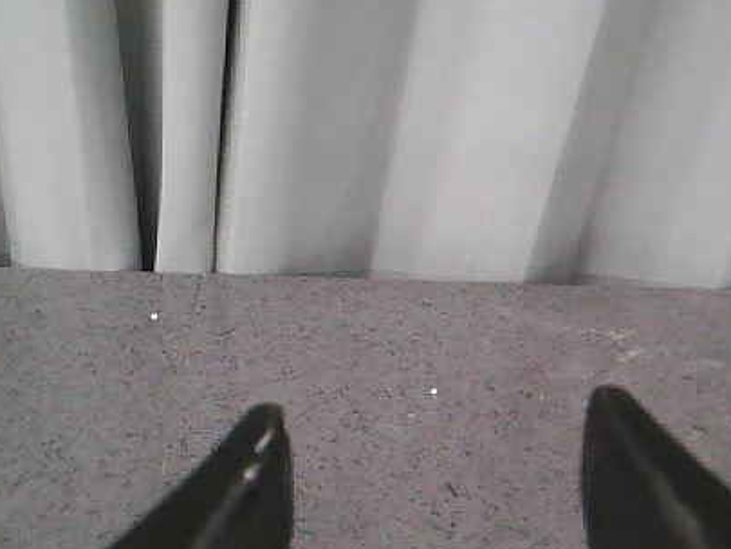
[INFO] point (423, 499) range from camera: 52.1 centimetres
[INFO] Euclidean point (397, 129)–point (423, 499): 26.2 centimetres
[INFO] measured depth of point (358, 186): 66.2 centimetres
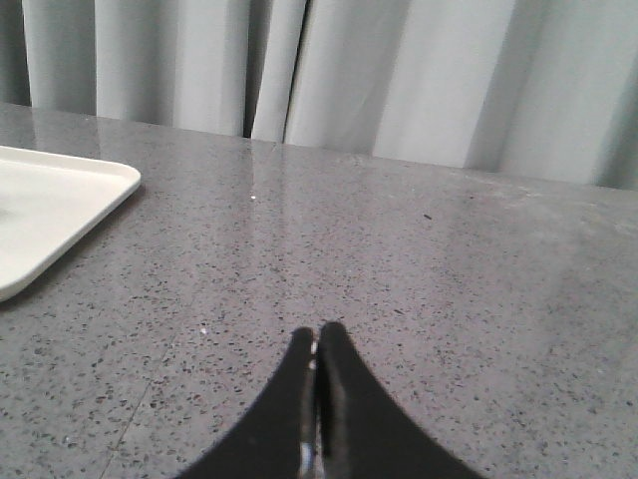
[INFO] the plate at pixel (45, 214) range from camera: 35.7 centimetres
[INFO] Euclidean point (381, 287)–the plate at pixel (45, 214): 24.6 centimetres
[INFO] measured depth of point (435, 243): 40.3 centimetres
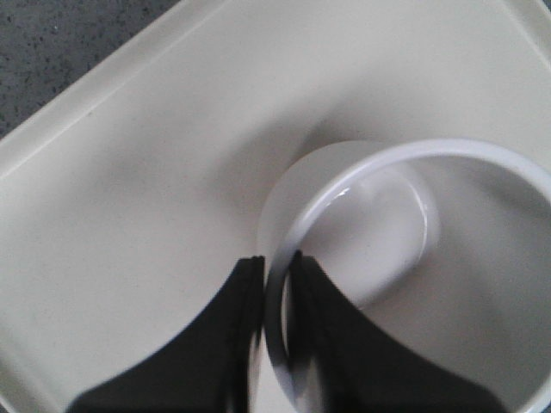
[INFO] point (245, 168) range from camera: 20.1 centimetres
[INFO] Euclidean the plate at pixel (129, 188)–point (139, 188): 0.5 centimetres
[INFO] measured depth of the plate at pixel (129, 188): 19.7 centimetres
